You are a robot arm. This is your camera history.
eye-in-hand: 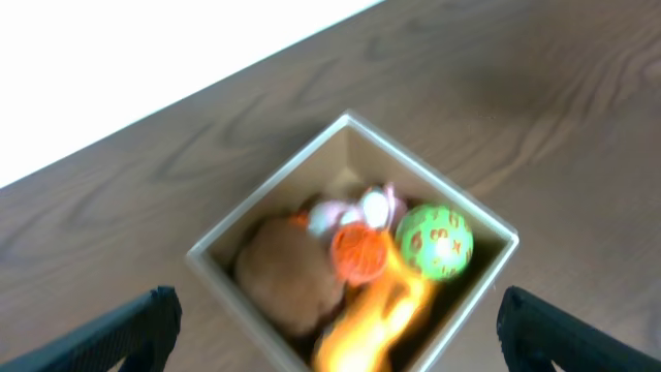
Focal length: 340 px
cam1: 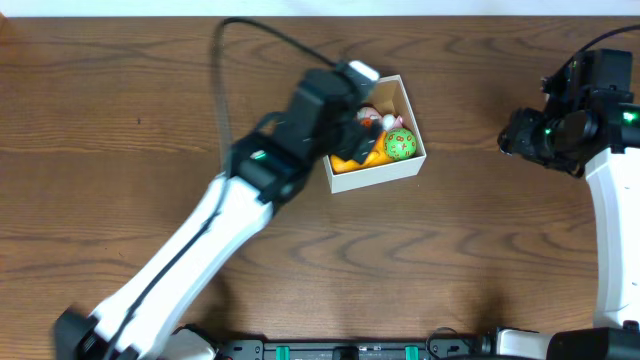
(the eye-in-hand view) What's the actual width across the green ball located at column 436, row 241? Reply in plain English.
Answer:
The width across the green ball located at column 436, row 241 works out to 63 mm.
